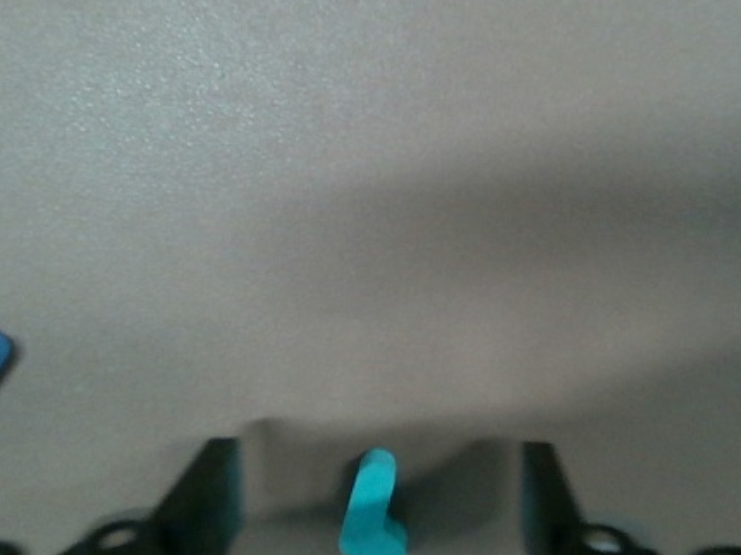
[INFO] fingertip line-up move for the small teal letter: 0.3 cm to the left and 0.7 cm down.
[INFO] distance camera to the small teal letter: 15.7 cm.
